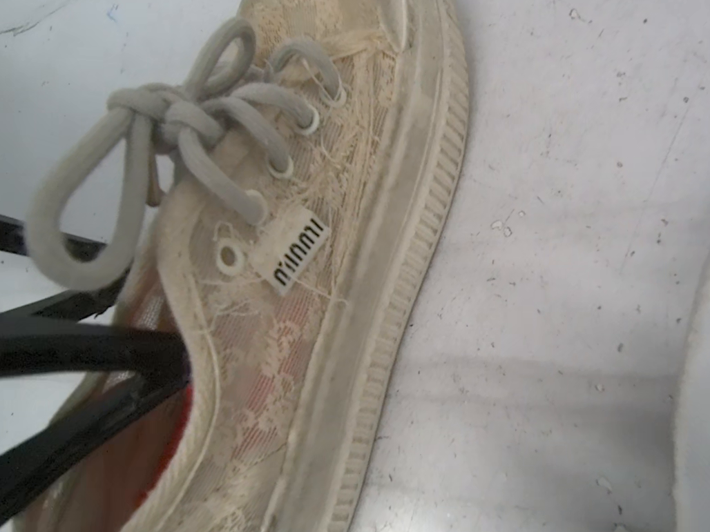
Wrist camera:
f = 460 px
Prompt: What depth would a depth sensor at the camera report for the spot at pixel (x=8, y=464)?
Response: 13.0 cm or so.

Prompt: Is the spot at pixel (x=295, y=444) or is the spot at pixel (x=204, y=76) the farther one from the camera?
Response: I'd go with the spot at pixel (x=204, y=76).

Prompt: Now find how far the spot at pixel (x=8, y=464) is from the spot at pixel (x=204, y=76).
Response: Straight line: 11.4 cm.

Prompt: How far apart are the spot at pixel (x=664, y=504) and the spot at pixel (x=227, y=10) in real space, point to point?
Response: About 31.2 cm.

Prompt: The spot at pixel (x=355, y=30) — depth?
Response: 17.4 cm, roughly.

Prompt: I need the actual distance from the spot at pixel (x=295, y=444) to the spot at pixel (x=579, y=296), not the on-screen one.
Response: Roughly 10.1 cm in a straight line.

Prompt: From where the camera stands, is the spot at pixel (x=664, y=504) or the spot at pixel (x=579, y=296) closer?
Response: The spot at pixel (x=664, y=504) is closest.

